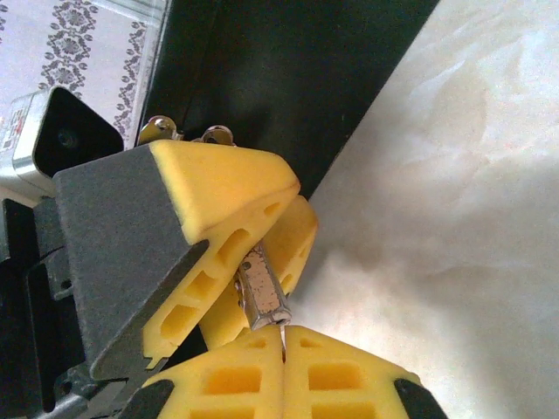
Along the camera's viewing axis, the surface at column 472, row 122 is 10.1 centimetres out.
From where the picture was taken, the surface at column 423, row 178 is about 11.4 centimetres away.
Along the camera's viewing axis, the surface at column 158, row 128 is 12.4 centimetres out.
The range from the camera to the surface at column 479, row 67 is 10.2 centimetres.
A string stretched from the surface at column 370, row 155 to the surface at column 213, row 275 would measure 8.5 centimetres.
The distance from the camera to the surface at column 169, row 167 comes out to 8.3 centimetres.
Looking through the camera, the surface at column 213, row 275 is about 8.7 centimetres away.
